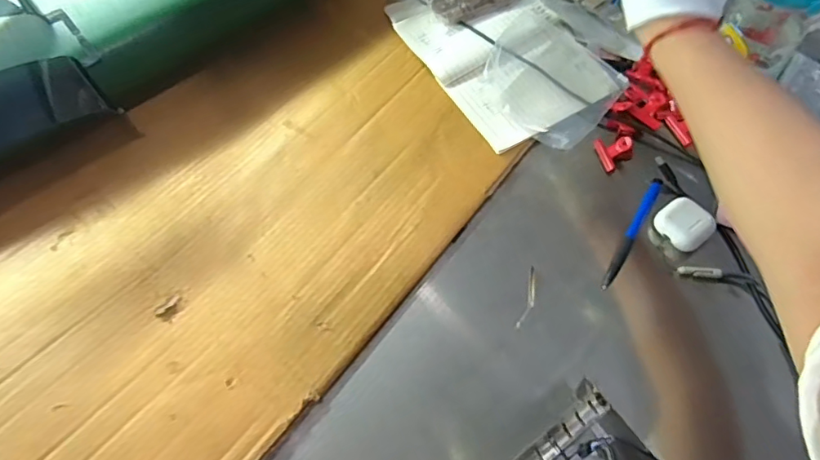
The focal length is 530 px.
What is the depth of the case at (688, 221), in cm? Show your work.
Edge pixels: (663, 206), (704, 243)
True size parallel to the image plane ≈ 5.1 cm
Size in pixels = √((704 − 663)² + (243 − 206)²) = 55 px
Distance from the camera = focal length × true size ÷ size in pixels = 530 × 5.1 ÷ 55 = 49.1 cm
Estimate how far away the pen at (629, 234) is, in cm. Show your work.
Edge pixels: (659, 179), (604, 289)
True size parallel to the image plane ≈ 11.6 cm
Size in pixels = √((659 − 604)² + (289 − 179)²) = 123 px
Distance from the camera = focal length × true size ÷ size in pixels = 530 × 11.6 ÷ 123 = 50.0 cm
